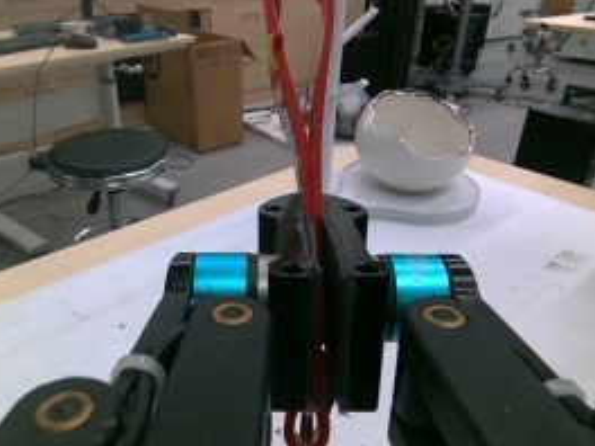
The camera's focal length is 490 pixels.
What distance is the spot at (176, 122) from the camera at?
It's 247.3 centimeters away.
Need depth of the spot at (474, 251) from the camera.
Its depth is about 51.1 centimeters.
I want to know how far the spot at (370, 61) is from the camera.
It's roughly 321.2 centimeters from the lens.
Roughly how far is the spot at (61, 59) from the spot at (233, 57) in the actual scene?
113.8 centimeters
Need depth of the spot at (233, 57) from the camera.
Estimated at 232.1 centimeters.
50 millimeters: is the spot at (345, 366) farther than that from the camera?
yes
